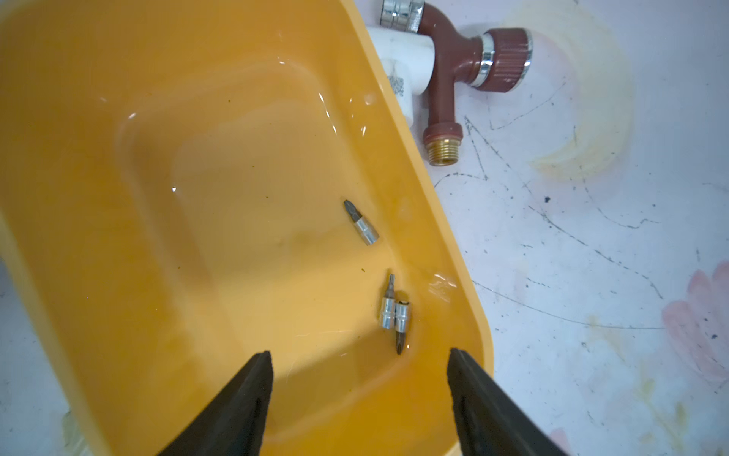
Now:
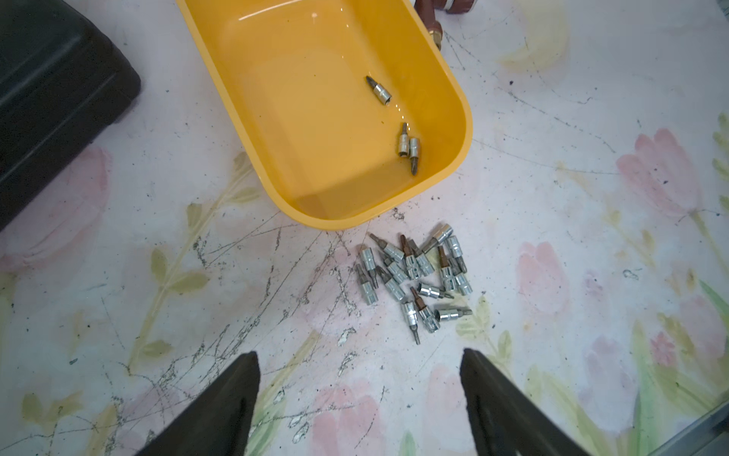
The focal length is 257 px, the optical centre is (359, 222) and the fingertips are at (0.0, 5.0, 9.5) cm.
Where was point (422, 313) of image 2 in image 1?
out of view
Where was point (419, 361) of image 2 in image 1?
out of view
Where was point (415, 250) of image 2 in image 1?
out of view
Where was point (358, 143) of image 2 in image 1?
[324, 307]
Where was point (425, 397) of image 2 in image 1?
out of view
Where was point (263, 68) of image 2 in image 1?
[187, 187]
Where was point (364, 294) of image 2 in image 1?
out of view
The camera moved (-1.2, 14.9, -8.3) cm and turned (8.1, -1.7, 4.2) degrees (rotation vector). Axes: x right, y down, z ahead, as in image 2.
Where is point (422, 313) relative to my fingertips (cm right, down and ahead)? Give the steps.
In image 1: out of view, so can't triangulate
Estimated depth ≈ 21.9 cm
Right of the camera ≈ 5.4 cm
Down from the camera ≈ 7.3 cm
Offset = (right, down, depth) − fingertips = (5.4, 7.3, 21.9) − (0.0, 5.0, 9.5) = (5.4, 2.3, 12.4) cm
Between the fingers? no
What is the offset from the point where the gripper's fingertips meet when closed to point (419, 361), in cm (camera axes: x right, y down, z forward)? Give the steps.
In image 1: out of view, so can't triangulate
Estimated depth ≈ 21.9 cm
Right of the camera ≈ 5.1 cm
Down from the camera ≈ 11.2 cm
Offset = (right, down, depth) − fingertips = (5.1, 11.2, 21.9) − (0.0, 5.0, 9.5) = (5.1, 6.2, 12.4) cm
Between the fingers? no
